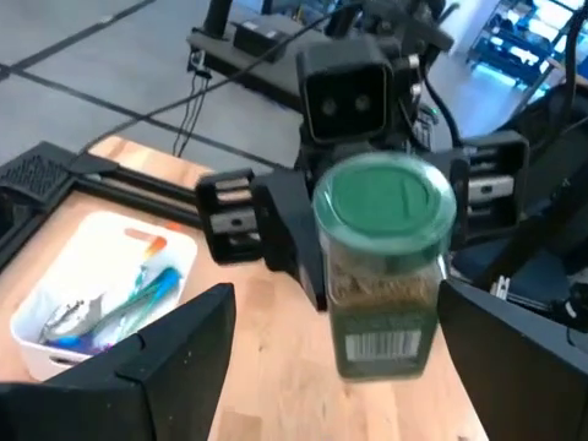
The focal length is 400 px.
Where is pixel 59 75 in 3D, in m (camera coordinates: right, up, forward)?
(-1.479, 0.915, 2.502)

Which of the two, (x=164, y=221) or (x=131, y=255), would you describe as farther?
(x=164, y=221)

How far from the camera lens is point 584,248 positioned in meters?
1.663

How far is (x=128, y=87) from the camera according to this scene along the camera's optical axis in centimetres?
269.3

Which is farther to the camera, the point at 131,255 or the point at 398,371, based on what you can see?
the point at 131,255

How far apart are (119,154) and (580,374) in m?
0.775

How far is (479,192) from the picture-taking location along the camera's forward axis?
22.4 centimetres

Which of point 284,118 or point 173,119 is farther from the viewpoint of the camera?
point 284,118

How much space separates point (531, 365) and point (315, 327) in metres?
0.540

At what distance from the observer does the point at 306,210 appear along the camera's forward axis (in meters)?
0.197

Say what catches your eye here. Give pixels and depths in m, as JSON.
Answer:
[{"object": "green lid", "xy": [384, 200], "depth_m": 0.126}]

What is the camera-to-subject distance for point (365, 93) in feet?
0.706

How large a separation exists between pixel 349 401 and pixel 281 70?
0.754m

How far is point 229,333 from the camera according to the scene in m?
0.100

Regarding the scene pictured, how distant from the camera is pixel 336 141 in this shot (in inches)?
9.16

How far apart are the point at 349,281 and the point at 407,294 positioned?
0.020 m

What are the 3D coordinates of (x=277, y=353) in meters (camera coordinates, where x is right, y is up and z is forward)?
(-0.022, -0.180, 0.536)

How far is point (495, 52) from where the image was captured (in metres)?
4.657
